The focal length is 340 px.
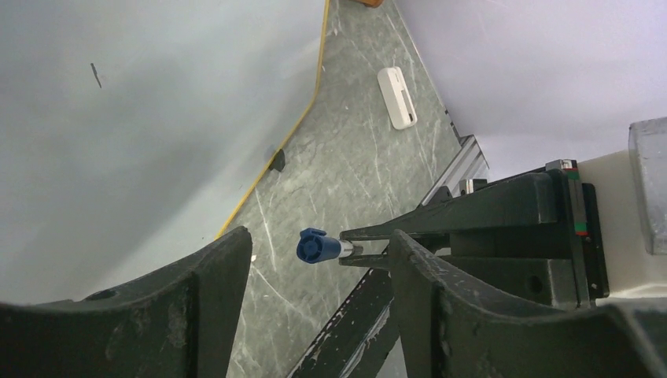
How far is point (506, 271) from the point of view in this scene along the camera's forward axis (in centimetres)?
15.5

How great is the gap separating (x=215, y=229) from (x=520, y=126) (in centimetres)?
63.9

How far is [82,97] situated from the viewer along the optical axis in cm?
13.1

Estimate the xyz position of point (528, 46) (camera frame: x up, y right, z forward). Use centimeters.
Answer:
(25.8, 35.1, 60.1)

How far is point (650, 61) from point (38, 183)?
740 mm

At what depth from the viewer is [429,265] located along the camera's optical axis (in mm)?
99

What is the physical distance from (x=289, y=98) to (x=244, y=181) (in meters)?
0.099

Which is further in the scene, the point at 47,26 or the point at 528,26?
the point at 528,26

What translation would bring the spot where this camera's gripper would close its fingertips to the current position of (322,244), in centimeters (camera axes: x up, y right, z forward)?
(-0.6, 0.2, 0.2)

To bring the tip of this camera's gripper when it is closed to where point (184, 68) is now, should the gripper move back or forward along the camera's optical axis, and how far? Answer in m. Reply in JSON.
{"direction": "forward", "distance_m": 0.028}

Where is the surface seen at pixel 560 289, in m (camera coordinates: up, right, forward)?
(-0.040, 0.094, 0.138)

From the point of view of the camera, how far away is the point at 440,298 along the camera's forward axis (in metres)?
0.078

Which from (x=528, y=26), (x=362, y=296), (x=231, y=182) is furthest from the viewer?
(x=528, y=26)

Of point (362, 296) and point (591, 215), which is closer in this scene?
point (591, 215)

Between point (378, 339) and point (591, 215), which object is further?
point (378, 339)

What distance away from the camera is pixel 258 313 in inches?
15.06

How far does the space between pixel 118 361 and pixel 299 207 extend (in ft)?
1.241

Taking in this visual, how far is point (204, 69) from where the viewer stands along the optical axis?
19.4cm

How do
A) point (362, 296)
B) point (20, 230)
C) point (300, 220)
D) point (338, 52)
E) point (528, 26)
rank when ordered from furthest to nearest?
point (528, 26) > point (338, 52) > point (362, 296) > point (300, 220) > point (20, 230)

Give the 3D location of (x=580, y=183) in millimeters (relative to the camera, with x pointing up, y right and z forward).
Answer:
(3, 109, 148)

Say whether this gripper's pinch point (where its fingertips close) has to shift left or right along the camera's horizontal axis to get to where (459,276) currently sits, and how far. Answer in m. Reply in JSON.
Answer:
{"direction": "right", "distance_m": 0.041}

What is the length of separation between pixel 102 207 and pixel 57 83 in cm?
6.7

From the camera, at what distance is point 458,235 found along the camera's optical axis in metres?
0.183

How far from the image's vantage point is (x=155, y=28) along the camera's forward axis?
0.149 metres

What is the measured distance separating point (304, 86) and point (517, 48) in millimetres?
453

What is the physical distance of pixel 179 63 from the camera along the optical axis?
0.172 meters

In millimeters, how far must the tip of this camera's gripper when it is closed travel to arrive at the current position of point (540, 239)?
101
